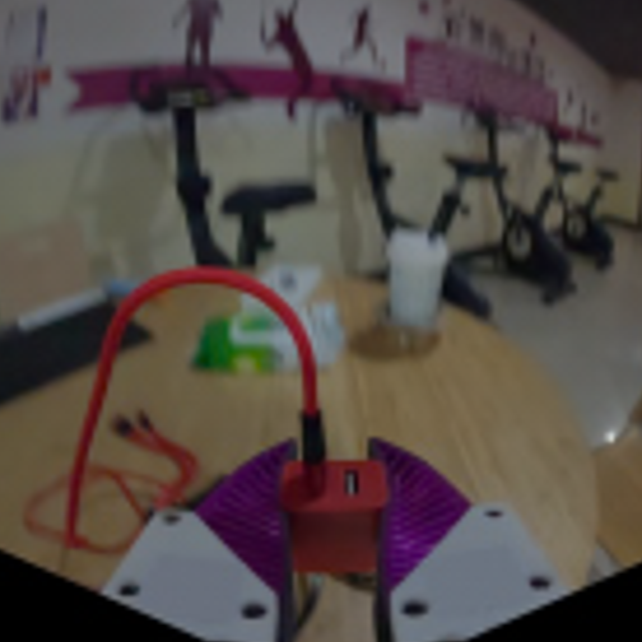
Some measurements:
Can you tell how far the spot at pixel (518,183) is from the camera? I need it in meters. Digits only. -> 3.700
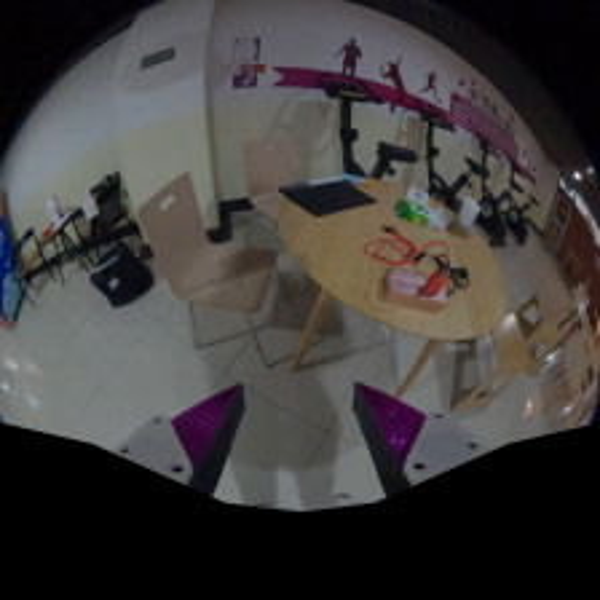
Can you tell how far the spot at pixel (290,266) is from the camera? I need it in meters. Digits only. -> 1.694
